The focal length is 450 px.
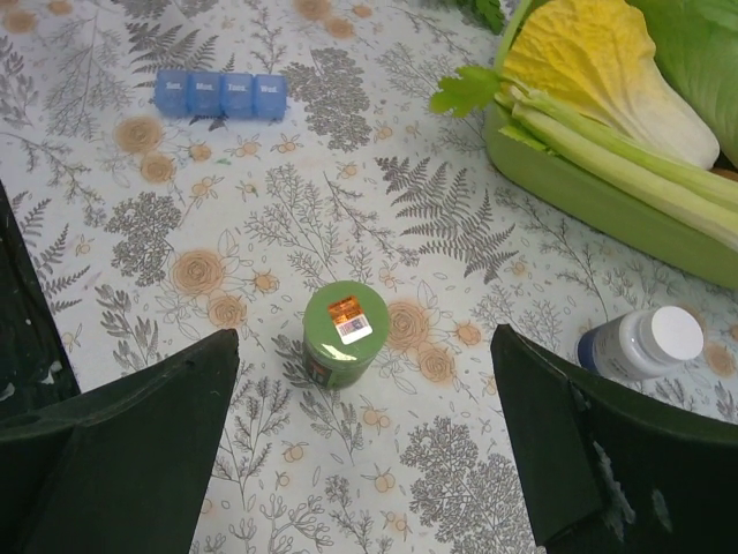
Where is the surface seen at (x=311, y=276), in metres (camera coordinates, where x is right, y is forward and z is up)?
(-0.048, 0.377, 0.005)

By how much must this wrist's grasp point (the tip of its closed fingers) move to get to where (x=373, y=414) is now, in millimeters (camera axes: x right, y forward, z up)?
(4, 194, -82)

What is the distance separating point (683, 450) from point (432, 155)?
408mm

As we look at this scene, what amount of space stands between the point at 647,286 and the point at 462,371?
8.02 inches

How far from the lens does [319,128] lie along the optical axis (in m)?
0.433

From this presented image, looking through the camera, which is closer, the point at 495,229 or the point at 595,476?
the point at 595,476

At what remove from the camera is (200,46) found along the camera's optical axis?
44.9cm

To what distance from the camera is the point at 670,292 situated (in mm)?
422

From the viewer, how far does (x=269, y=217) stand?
391mm

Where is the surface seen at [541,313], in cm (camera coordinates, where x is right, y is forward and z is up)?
(15.0, 39.5, -2.7)

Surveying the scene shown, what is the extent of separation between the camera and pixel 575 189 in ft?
1.250

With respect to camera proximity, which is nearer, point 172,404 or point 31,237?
point 172,404

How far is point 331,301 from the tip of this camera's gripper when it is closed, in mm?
113

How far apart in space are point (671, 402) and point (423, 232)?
0.840 ft

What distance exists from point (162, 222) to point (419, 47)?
0.326 meters

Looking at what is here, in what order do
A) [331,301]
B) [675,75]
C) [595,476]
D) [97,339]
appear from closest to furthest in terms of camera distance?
[595,476] < [331,301] < [97,339] < [675,75]

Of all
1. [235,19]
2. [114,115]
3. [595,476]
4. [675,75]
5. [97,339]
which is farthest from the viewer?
[235,19]

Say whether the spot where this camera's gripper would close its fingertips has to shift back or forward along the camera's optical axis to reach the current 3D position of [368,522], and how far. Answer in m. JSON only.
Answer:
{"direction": "forward", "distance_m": 0.167}

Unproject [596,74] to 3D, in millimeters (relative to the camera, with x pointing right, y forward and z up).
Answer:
(171, 338, 156)

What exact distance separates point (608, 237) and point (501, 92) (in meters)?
0.180

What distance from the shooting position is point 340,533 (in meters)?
0.311

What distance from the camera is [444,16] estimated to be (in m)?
0.514

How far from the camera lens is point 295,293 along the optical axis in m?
0.370

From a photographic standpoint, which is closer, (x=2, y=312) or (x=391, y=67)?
(x=2, y=312)

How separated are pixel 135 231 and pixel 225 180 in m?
0.086

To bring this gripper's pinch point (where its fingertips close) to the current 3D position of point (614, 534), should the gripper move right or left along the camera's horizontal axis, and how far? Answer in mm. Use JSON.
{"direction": "right", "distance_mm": 44}

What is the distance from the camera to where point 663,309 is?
31.2 cm
